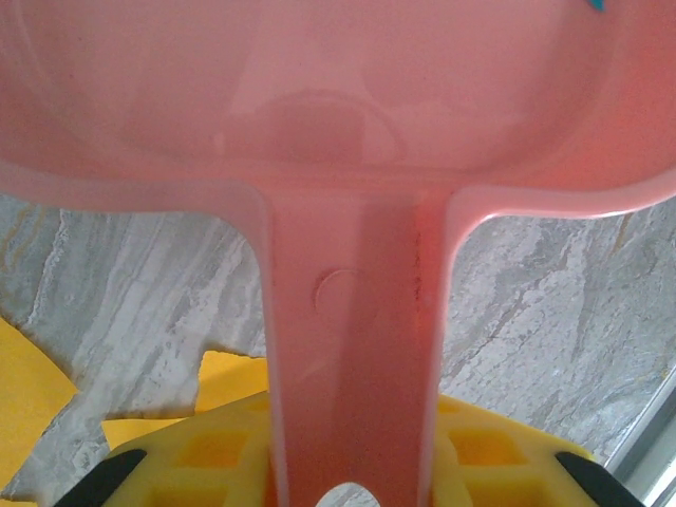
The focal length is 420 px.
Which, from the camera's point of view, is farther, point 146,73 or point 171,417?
point 171,417

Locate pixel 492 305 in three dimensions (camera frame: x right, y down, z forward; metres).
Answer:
(0.053, 0.018, 0.146)

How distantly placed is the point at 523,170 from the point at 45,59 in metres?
0.103

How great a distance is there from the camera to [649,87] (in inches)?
3.14

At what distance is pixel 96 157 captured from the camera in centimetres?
8.2

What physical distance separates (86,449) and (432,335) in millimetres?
140

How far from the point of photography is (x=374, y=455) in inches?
2.44

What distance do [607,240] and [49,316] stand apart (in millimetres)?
181

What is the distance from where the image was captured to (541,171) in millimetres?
87

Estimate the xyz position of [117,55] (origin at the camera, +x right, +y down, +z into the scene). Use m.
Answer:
(-0.048, -0.042, 0.087)

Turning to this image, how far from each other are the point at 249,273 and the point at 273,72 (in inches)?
2.29

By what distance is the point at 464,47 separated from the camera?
9.4 centimetres

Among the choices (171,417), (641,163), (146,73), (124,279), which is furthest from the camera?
(171,417)

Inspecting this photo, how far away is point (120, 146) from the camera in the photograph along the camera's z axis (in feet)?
0.292

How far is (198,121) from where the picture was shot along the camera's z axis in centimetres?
9.2

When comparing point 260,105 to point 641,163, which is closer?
point 641,163

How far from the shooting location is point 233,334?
132mm

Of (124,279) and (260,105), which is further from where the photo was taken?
(124,279)

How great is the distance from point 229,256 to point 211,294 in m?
0.014

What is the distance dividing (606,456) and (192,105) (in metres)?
0.229

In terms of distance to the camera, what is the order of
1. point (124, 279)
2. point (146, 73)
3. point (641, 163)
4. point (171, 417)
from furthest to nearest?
point (171, 417)
point (124, 279)
point (146, 73)
point (641, 163)

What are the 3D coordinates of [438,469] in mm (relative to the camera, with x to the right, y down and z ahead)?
(14, 31, 59)

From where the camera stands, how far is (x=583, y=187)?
6.7cm
